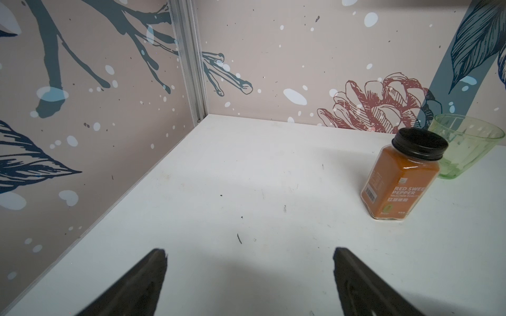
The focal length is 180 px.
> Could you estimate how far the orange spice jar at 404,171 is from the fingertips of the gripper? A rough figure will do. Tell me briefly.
Looks like 19 cm.
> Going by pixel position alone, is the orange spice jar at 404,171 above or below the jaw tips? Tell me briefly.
In the frame, the orange spice jar at 404,171 is above the jaw tips.
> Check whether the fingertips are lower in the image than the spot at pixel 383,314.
No.
